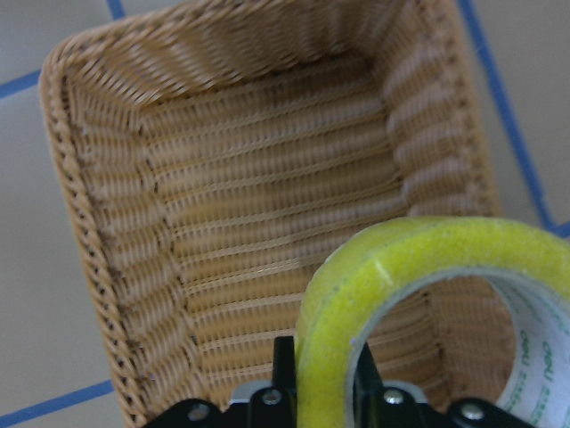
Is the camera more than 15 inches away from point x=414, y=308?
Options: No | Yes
No
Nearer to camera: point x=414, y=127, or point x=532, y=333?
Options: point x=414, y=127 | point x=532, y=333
point x=532, y=333
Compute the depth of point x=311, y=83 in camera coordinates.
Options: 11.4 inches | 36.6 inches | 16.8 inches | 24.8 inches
11.4 inches
